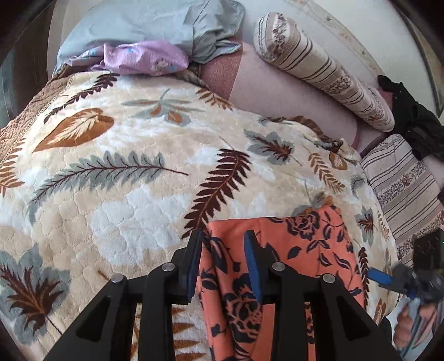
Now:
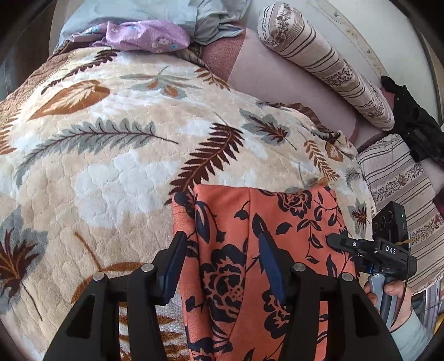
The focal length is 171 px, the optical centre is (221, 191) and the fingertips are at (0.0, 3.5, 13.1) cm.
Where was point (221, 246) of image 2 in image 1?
[238, 275]
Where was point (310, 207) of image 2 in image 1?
[318, 227]
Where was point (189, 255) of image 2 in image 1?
[210, 288]
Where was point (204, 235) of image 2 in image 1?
[222, 267]
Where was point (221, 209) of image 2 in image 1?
[234, 242]
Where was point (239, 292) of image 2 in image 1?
[258, 316]
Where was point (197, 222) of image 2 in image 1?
[214, 255]
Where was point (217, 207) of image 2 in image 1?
[231, 240]
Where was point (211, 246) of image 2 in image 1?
[229, 276]
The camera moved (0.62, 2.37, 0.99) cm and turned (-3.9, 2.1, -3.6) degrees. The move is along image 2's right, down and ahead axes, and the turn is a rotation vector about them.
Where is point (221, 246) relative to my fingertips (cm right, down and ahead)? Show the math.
Same point in image 1: (238, 275)
Lens distortion: too large to triangulate
Depth by eye: about 13.3 cm
Right of the camera = (x - centre x) * depth / focal length = (221 - 221) * 13.3 / 171 = 0.0 cm
Down from the camera = (y - centre y) * depth / focal length = (246 - 191) * 13.3 / 171 = 4.3 cm
Offset = (right, down, depth) - fingertips = (0.0, 4.3, 13.3) - (0.0, 3.5, 13.1) = (0.0, 0.8, 0.2) cm
If I closed now, would that point be between the fingertips? maybe
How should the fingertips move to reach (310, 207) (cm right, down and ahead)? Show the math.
Same point in image 1: (318, 227)
Lens distortion: too large to triangulate
Depth by eye: about 20.2 cm
Right of the camera: about 11.7 cm
Down from the camera: about 2.1 cm
Offset = (right, down, depth) - fingertips = (11.7, 2.1, 20.2) - (0.0, 3.5, 13.1) = (11.7, -1.4, 7.1) cm
If I closed now, would that point be between the fingertips? no
